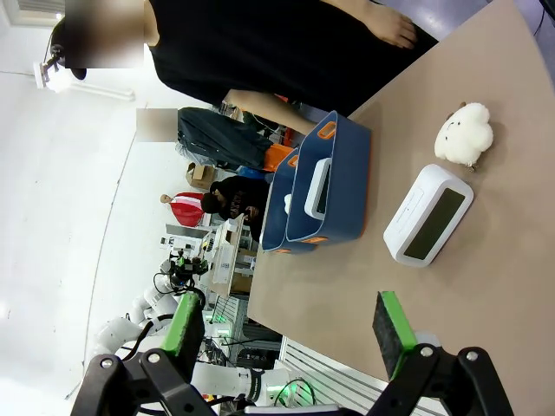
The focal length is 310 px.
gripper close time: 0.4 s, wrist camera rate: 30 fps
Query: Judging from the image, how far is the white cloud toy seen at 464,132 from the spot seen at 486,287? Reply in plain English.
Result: Straight-line distance, the white cloud toy seen at 464,132 to the spot seen at 486,287: 20 cm.
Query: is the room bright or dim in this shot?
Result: it's brightly lit, with the white wall looking almost washed out.
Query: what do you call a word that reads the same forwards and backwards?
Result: a palindrome
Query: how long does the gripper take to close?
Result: the gripper takes 0.4 s to close.
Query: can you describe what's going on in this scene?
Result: it's a sideways view of a busy indoor workspace, with a tan table holding some containers, a white device with a dark screen and a small plush toy. a person in black stands by the table, and more people and robot arms are in the background. black gripper fingers with green pads stick in at the edge.
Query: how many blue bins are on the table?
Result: two
